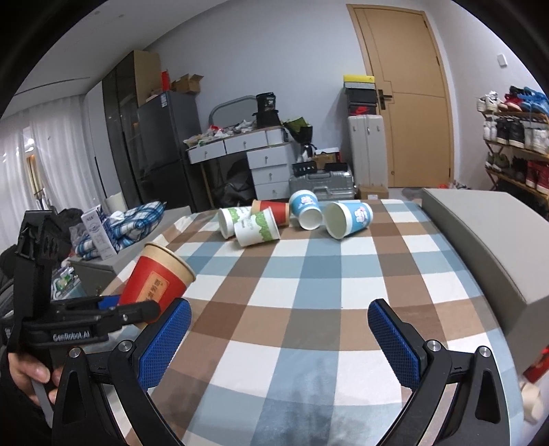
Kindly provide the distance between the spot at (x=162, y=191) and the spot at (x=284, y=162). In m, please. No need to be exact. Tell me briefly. About 1.3 meters.
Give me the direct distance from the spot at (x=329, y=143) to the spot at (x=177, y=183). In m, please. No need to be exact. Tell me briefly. Looks like 1.5 meters.
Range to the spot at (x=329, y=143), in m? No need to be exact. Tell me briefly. Estimated at 1.9 meters.
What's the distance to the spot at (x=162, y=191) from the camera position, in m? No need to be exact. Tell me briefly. Depth: 2.0 meters.
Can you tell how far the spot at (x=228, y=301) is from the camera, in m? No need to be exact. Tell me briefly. That's 0.3 meters.
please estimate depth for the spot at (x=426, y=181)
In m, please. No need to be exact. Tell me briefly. It's 1.7 meters away.
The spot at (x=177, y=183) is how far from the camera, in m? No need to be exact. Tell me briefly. I'd estimate 1.9 meters.
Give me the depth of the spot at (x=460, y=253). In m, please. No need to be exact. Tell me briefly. 0.3 meters or so.
